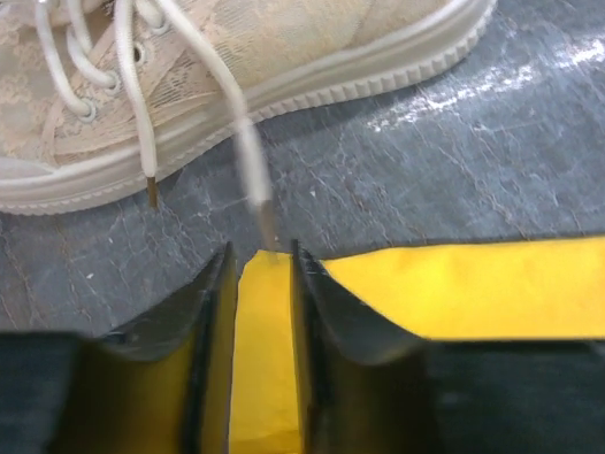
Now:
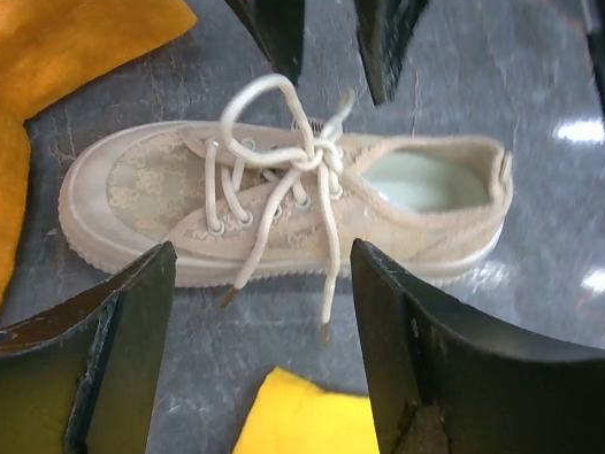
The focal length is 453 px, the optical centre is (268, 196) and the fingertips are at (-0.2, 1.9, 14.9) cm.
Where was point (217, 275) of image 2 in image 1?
[132, 168]
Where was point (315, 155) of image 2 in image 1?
out of view
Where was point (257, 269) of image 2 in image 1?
[164, 143]
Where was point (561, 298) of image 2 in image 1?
out of view
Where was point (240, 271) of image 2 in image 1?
[141, 154]
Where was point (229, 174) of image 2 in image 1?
[72, 32]
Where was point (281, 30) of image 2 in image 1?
out of view
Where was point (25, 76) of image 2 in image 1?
out of view
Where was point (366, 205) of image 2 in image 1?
out of view
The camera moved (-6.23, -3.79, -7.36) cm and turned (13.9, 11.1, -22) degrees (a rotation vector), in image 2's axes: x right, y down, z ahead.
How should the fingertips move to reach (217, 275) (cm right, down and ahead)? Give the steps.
In image 1: (132, 168)
Lens distortion: small
Corrected for the turn = (132, 168) rotated by (-13.9, -11.1, 22) degrees = (32, 207)
Parallax in x = 32 - 217 = -185 px
Pixels from centre = 32 - 268 = -236 px
Depth = (focal length * move right - pixels from centre * move ahead) / parallax = (453 * (-6.23) - (-236) * (-7.36)) / (-185) = (-2822.19 - 1736.96) / (-185) = -4559.15 / (-185) = 24.6 cm
Right of the camera = (x - centre x) * depth / focal length = (217 - 268) * 24.6 / 453 = -2.8 cm
Down from the camera = (y - centre y) * depth / focal length = (275 - 196) * 24.6 / 453 = 4.3 cm
From the fingertips = (right, down, depth) - fingertips = (-2.8, 4.3, 24.6) - (-0.2, 1.9, 14.9) = (-2.6, 2.4, 9.7) cm
If I closed now, would that point be between the fingertips? no
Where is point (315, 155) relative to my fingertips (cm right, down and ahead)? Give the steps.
In image 1: out of view, so can't triangulate
Depth by eye ≈ 21.1 cm
Right of the camera = (x - centre x) * depth / focal length = (315 - 268) * 21.1 / 453 = 2.2 cm
Down from the camera = (y - centre y) * depth / focal length = (155 - 196) * 21.1 / 453 = -1.9 cm
From the fingertips = (right, down, depth) - fingertips = (2.2, -1.9, 21.1) - (-0.2, 1.9, 14.9) = (2.4, -3.8, 6.2) cm
If I closed now, would that point be between the fingertips? no
